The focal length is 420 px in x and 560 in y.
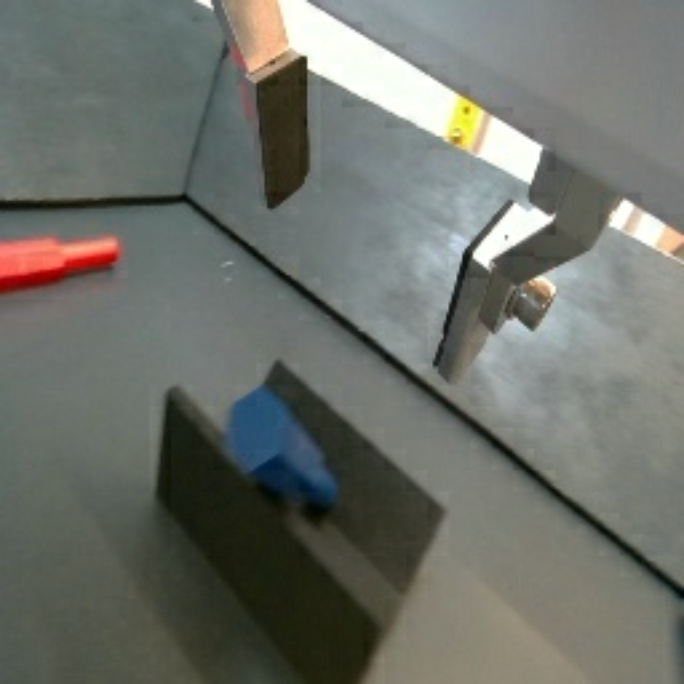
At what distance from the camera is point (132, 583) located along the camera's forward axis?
0.580 ft

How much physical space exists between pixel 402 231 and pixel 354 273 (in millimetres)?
60

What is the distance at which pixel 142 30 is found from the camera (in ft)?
1.553

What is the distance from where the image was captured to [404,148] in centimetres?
46.2

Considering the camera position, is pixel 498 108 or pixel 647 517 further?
pixel 647 517

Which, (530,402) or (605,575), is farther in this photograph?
(530,402)

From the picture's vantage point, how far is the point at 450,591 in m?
0.230

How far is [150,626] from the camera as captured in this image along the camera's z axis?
0.168 m

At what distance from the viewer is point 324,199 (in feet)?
1.510

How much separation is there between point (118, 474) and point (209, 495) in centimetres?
6.1

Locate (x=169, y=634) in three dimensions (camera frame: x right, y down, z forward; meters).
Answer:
(-0.066, 0.088, 0.168)

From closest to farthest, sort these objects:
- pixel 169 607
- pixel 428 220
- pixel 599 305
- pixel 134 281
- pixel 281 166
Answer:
pixel 281 166
pixel 169 607
pixel 134 281
pixel 599 305
pixel 428 220

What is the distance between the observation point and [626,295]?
365 millimetres

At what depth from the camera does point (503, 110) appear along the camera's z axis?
2.65 inches

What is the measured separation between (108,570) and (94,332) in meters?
0.146

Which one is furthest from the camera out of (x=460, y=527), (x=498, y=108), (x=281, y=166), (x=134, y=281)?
(x=134, y=281)

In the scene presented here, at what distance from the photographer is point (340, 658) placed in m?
0.158

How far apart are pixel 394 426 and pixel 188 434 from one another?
0.178m

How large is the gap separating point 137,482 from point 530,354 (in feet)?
1.034

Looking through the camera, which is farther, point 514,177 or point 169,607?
point 514,177

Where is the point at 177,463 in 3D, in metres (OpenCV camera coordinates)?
(-0.073, 0.041, 0.194)

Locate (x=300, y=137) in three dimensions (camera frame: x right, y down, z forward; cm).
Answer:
(-1.2, -5.7, 15.3)

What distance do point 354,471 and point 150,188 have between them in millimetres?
364
